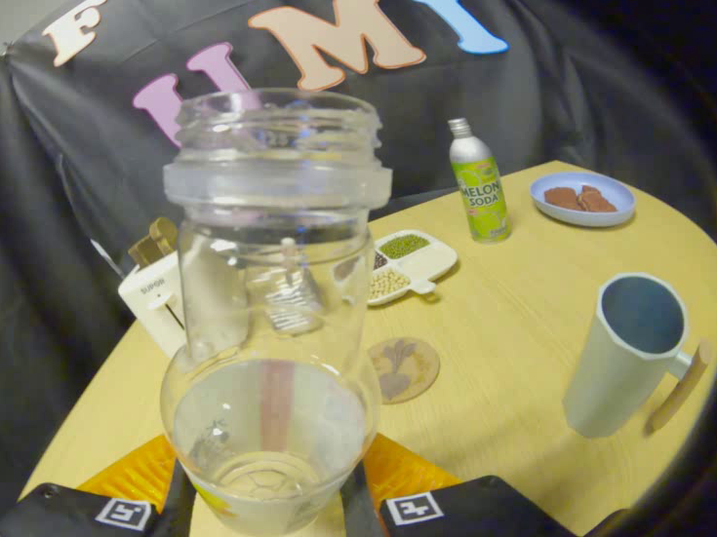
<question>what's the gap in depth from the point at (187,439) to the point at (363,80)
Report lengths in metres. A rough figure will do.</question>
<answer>0.57 m.</answer>
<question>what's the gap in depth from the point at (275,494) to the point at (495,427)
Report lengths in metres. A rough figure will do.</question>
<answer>0.13 m.</answer>
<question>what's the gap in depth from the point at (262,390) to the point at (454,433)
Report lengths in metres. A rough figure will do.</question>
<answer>0.14 m.</answer>
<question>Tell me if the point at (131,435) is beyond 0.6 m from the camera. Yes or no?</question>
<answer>No.</answer>
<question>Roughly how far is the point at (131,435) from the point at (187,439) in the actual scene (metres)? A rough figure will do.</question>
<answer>0.33 m.</answer>
